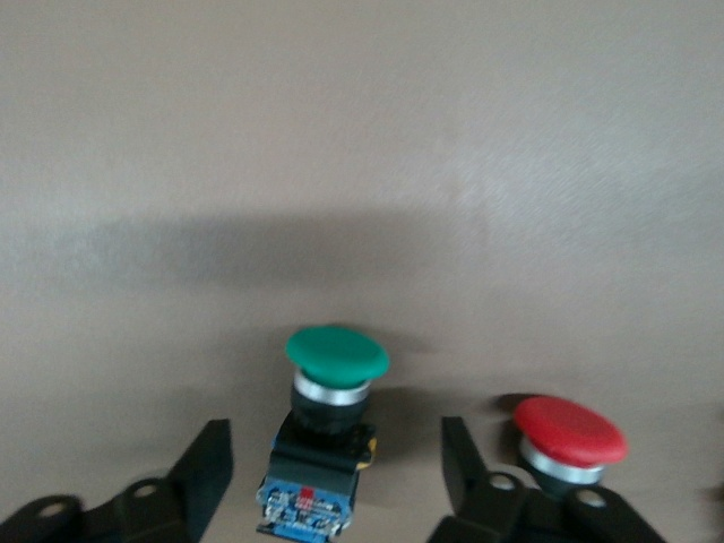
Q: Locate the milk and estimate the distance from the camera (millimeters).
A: I can't tell, because I don't see any milk.
